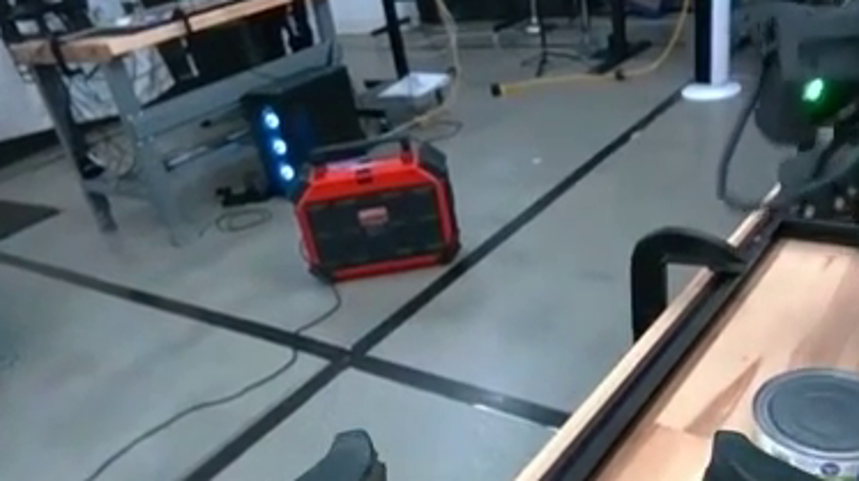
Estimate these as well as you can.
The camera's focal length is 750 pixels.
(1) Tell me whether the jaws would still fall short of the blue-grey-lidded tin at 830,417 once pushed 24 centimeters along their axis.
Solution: yes
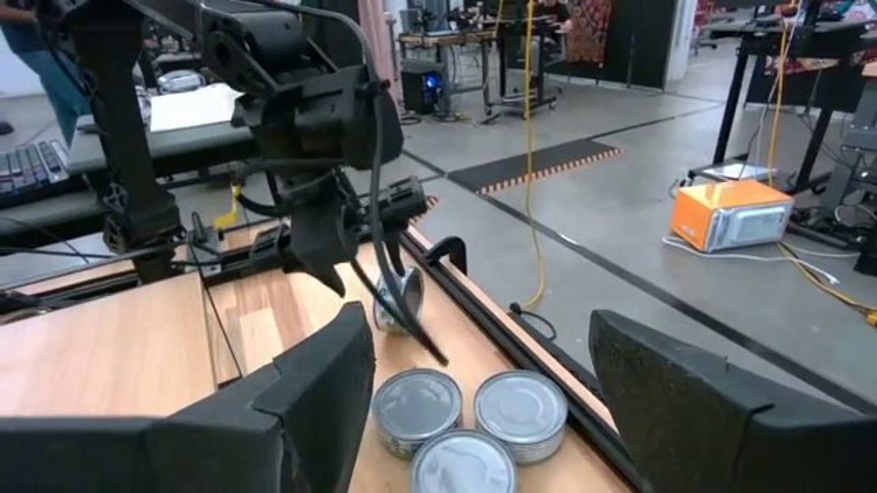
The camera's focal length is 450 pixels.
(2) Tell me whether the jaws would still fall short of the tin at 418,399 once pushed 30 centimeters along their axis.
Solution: no
